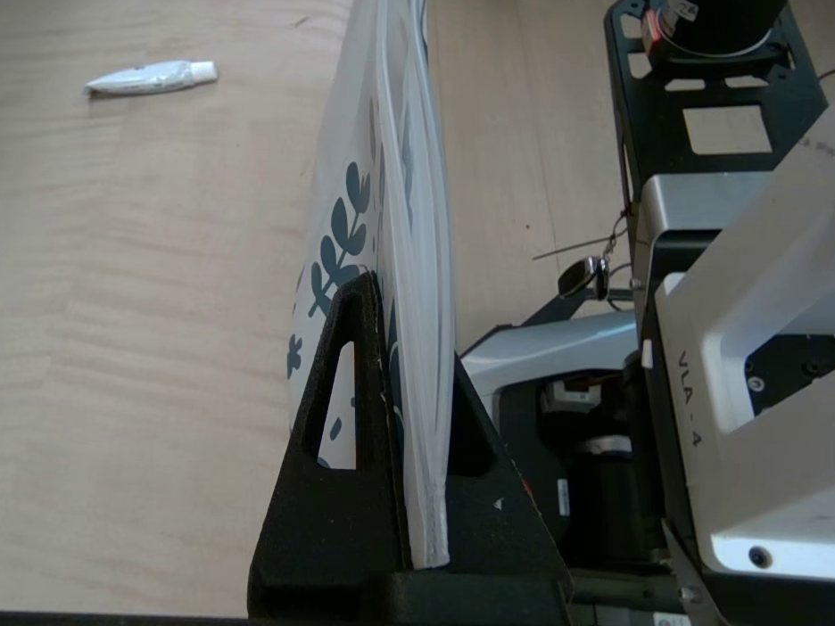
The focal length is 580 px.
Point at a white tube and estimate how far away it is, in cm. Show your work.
Pixel: (167, 76)
Endpoints: (85, 88), (216, 69)
Apparent size = sqrt((216 - 85)^2 + (88 - 69)^2) = 132 px
True size ≈ 7.4 cm
Depth = focal length * true size / apparent size = 580 * 7.4 / 132 = 32.5 cm
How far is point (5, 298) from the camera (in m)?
0.27
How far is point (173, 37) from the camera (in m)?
0.34
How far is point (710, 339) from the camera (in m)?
0.34
